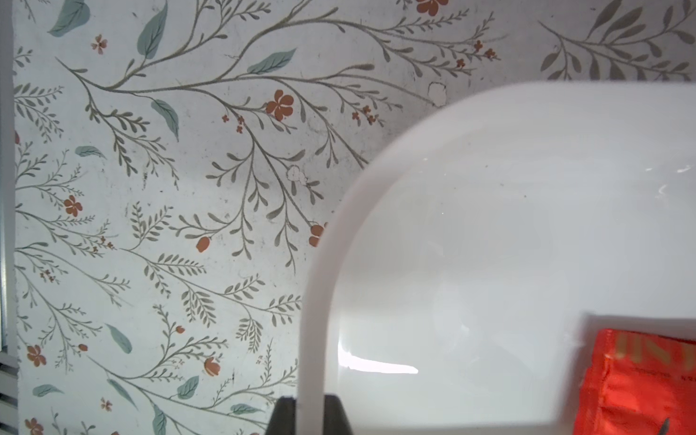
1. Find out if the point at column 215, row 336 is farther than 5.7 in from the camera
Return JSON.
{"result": true}
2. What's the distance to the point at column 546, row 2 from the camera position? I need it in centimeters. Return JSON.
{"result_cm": 16.4}
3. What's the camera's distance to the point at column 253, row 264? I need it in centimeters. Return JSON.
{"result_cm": 19.7}
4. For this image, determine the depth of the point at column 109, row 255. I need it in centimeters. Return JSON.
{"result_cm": 21.1}
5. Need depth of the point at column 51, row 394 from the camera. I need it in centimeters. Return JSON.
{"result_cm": 23.3}
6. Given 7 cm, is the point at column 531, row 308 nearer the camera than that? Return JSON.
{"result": false}
